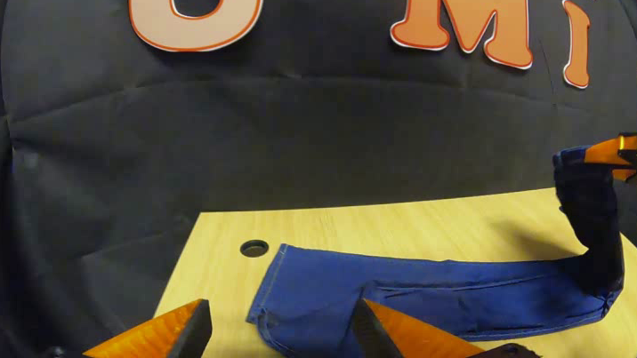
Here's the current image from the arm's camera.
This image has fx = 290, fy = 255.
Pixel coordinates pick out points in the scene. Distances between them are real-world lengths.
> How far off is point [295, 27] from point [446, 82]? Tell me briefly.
Approximately 313 millimeters.
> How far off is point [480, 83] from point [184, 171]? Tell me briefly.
Approximately 673 millimeters.
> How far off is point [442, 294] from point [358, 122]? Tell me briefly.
Approximately 385 millimeters.
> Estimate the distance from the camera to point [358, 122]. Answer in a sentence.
The camera is 547 millimeters from point [358, 122].
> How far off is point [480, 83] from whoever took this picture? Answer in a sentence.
Point [480, 83] sits about 508 millimeters away.
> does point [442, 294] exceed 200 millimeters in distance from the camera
Yep.
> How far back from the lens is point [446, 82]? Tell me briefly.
Roughly 505 millimeters from the viewpoint.
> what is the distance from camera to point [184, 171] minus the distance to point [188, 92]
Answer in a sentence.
Depth difference is 91 millimeters.
